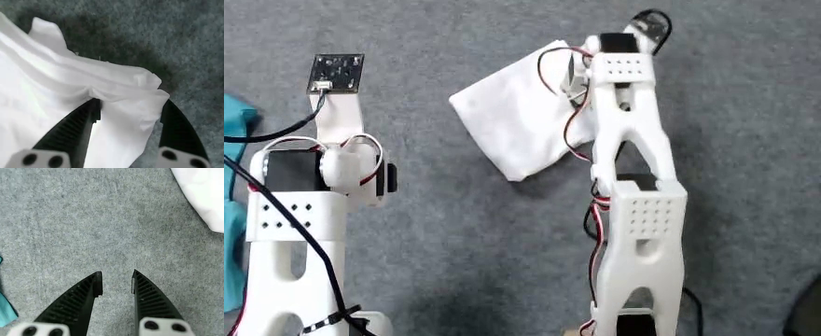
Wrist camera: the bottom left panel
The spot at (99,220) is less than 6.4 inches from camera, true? no
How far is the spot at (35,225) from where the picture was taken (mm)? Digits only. 227
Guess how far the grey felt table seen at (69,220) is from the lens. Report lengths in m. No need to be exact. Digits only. 0.23
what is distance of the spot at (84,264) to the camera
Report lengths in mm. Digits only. 232
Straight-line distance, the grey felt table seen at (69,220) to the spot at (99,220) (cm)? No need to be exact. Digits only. 4
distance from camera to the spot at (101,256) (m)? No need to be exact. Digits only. 0.23
